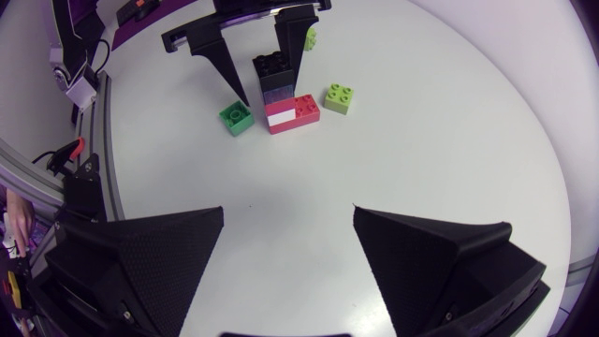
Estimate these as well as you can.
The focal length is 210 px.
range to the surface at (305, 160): 0.24 metres.
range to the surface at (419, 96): 0.28 metres.
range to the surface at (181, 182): 0.24 metres.
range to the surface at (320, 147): 0.25 metres.
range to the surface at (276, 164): 0.24 metres.
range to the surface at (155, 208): 0.22 metres.
